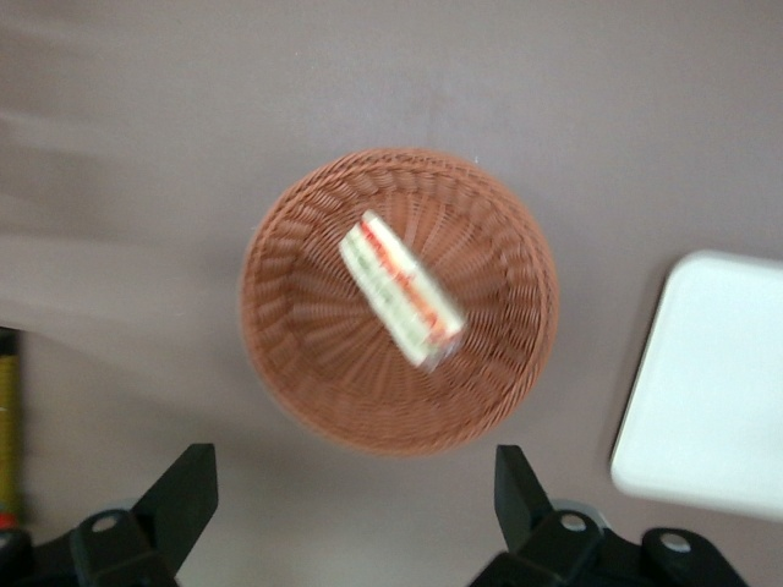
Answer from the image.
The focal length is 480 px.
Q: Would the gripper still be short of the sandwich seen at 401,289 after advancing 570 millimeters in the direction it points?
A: no
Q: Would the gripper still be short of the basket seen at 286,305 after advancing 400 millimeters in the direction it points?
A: no
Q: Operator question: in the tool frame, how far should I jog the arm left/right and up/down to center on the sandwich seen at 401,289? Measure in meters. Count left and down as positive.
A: -0.019, -0.023
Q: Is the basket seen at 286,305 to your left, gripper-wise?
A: yes
